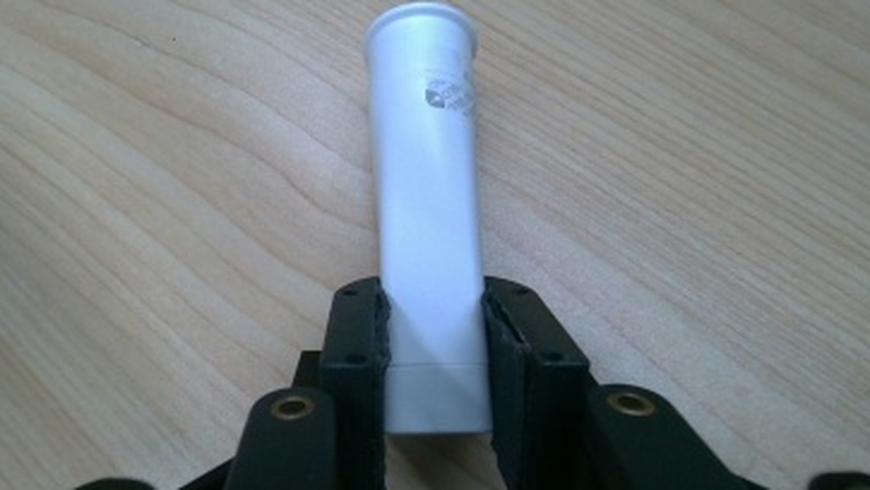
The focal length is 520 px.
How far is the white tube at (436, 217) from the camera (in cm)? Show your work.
True size ≈ 1.5 cm
Endpoints: (380, 220), (476, 216)
Size in the image = sqrt((476 - 380)^2 + (220 - 216)^2) = 96 px
Distance from the camera = focal length * true size / size in the image = 520 * 1.5 / 96 = 8.1 cm
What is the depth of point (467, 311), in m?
0.080
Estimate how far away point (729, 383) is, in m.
0.111
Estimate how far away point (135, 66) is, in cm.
13.7
